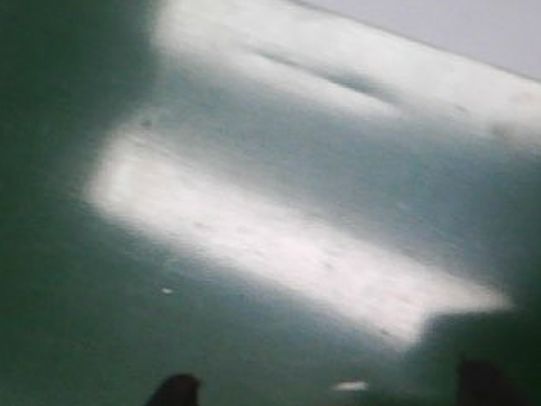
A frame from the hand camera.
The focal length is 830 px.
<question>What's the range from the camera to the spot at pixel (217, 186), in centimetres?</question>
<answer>The depth is 21.5 centimetres.</answer>
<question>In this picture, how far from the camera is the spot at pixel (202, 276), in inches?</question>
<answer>Around 8.4 inches.</answer>
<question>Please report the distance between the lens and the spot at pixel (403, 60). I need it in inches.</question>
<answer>Looks like 8.1 inches.</answer>
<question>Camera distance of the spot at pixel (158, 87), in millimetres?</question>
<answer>Depth: 224 millimetres.</answer>
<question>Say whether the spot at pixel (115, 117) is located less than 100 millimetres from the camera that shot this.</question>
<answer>no</answer>
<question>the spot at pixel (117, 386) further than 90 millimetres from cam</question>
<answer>yes</answer>
